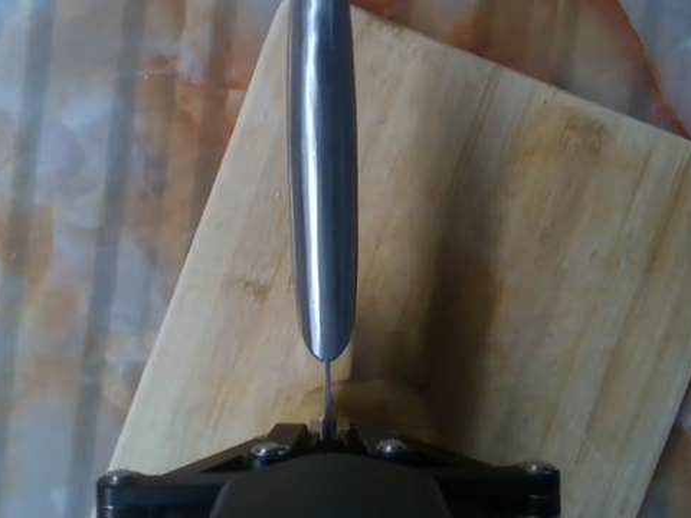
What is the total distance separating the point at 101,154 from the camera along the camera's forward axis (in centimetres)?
29.6

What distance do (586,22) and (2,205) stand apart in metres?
0.284

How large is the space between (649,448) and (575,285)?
0.277ft

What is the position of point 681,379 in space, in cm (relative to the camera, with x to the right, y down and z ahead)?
(15.6, 5.6, 30.4)

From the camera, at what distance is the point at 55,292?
0.978ft

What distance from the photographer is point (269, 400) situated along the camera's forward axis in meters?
0.291

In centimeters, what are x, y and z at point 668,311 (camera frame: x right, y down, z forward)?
(14.9, 2.4, 30.2)

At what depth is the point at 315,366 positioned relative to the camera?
29.1 centimetres

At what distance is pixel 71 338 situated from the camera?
300 mm

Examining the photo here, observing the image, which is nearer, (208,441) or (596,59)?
(208,441)

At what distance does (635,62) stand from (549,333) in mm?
136

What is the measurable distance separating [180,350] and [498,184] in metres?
0.160

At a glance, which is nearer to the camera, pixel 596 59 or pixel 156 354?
pixel 156 354

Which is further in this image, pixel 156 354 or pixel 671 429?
pixel 671 429

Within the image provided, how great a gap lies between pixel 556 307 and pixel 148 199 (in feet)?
0.634

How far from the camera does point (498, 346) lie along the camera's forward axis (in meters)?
0.298

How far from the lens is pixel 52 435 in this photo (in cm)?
30.1

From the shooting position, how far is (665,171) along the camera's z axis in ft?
0.980

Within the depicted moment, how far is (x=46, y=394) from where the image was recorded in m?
0.300

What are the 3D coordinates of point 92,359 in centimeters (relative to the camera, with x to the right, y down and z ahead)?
(-11.7, 4.6, 30.1)

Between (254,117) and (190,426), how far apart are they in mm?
139
